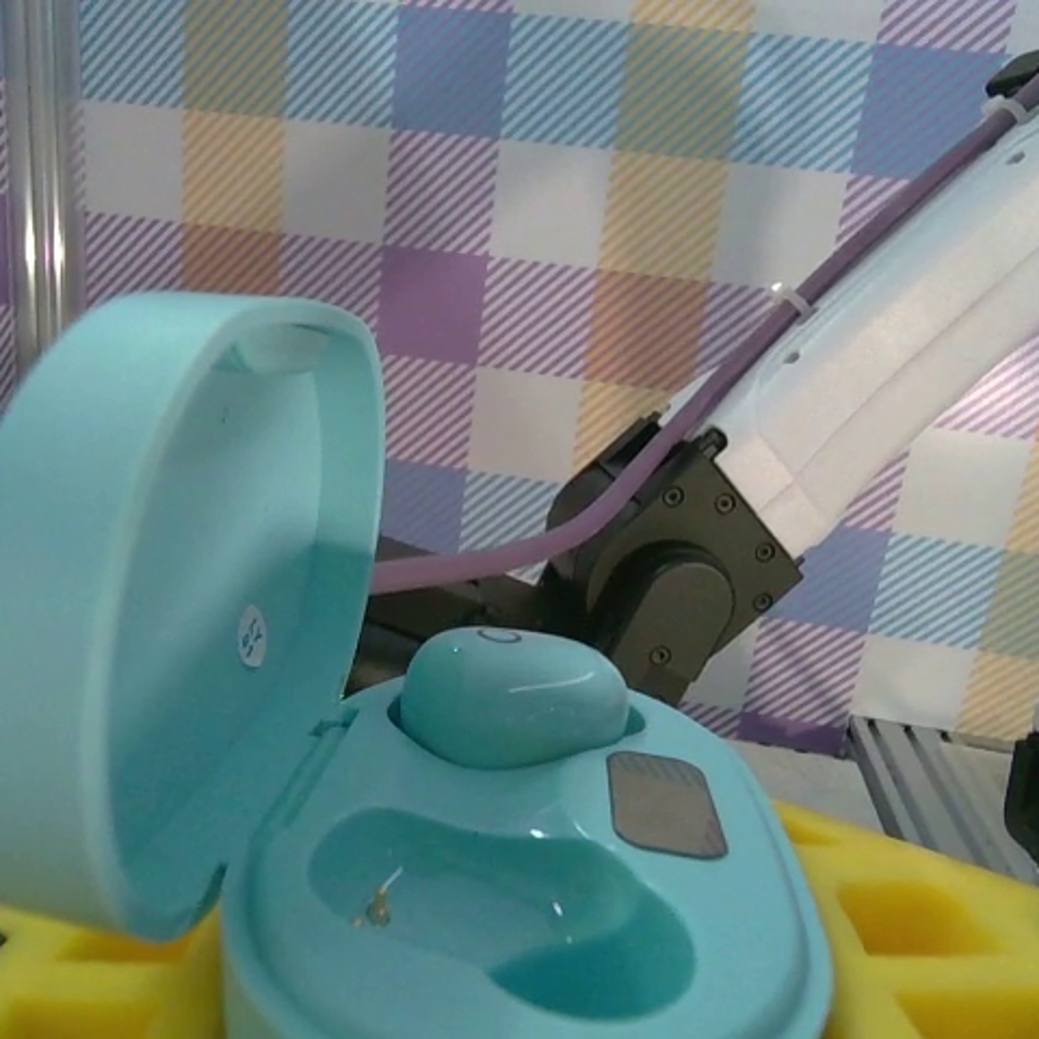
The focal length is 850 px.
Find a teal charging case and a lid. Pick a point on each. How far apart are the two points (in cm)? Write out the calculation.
Teal charging case: pixel (494, 843), depth ≈ 7.2 cm
Lid: pixel (148, 423), depth ≈ 5.6 cm
Difference across the image ≈ 4.1 cm
Depth difference = 7.2 − 5.6 = 1.6 cm
Distance = √(difference across the image² + depth difference²) = √(4.1² + 1.6²) = 4.4 cm
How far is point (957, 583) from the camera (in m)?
0.69
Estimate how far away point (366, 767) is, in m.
0.08
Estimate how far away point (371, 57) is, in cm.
65.6
